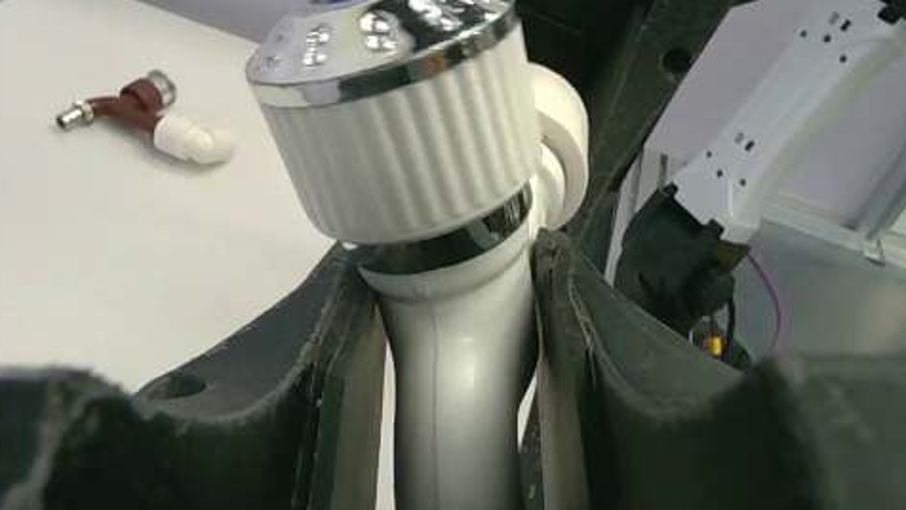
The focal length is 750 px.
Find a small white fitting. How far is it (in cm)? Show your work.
Position in the image: (196, 143)
Opposite edges: (154, 130), (232, 152)
Apparent size = sqrt((232 - 154)^2 + (152 - 130)^2) = 81 px
Actual size ≈ 7.2 cm
Depth = focal length * actual size / apparent size = 750 * 7.2 / 81 = 66.7 cm
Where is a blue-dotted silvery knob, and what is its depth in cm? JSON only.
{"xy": [391, 82], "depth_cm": 8.8}
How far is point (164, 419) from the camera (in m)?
0.042
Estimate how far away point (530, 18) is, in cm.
22.8
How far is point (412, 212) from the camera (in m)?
0.093
